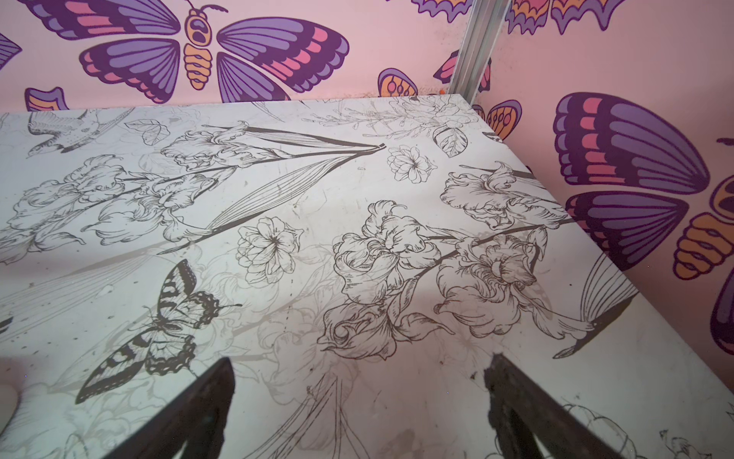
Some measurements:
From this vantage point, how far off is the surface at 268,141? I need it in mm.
313 millimeters
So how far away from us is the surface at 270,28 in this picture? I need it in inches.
13.6 inches
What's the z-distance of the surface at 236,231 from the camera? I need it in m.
0.228 meters
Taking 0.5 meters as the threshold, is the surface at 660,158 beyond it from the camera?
No
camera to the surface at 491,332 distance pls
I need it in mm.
185 millimeters
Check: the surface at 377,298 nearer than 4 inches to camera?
No
